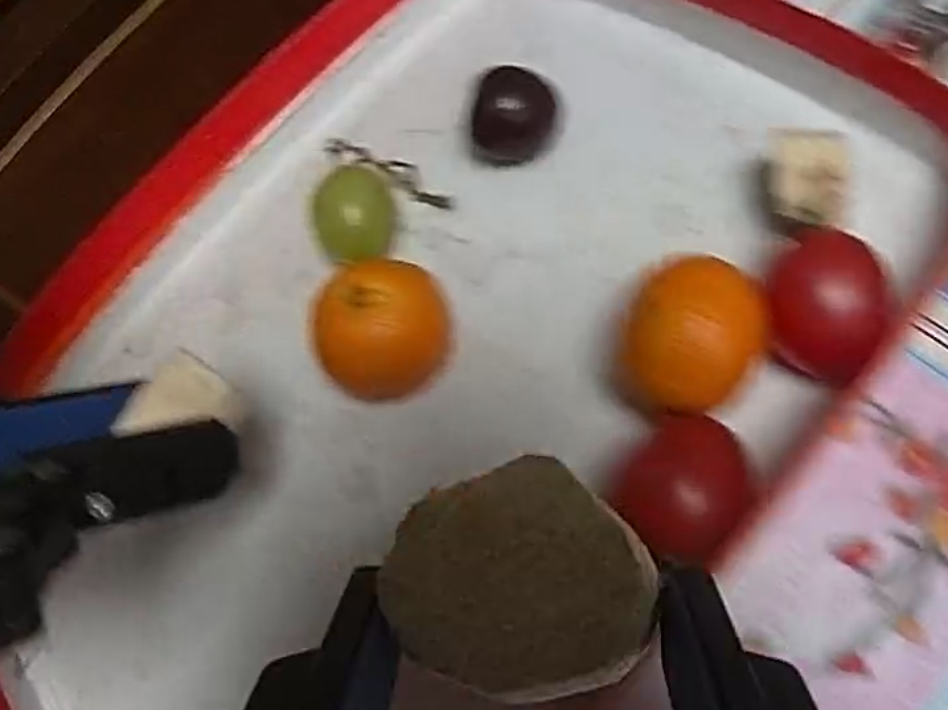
### Horizontal direction for moving the tray at pixel [669, 68] to the dark fruit at pixel [516, 110]? (left/right)
left

### Fingers open to 1 centimetre. Is the dark fruit at pixel [516, 110] too wide for them?
Yes

### camera frame: the location of the tomato at pixel [832, 300] relative to the tray at pixel [669, 68], as left/right, up/down, forward/back distances? I need it in centimeters.
2.1 to the right, then 7.9 down, then 6.8 back

### Tell me if the dark fruit at pixel [516, 110] is up or down from the tomato at pixel [832, 300] in this photo.
up

